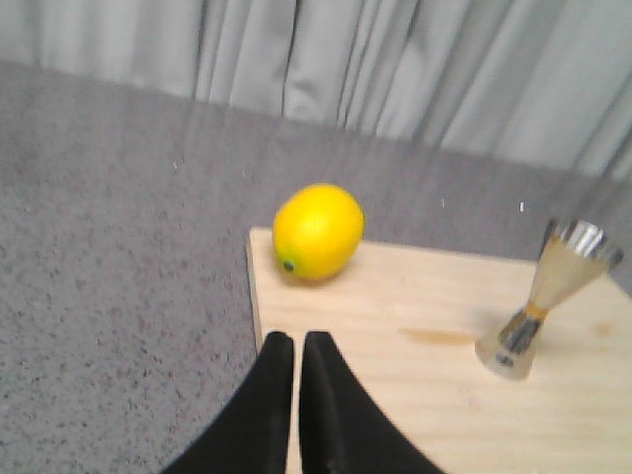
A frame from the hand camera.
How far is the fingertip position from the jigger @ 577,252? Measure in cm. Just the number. 26.4
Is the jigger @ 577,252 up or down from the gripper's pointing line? down
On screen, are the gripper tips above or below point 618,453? above
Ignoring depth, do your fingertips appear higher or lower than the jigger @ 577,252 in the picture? lower
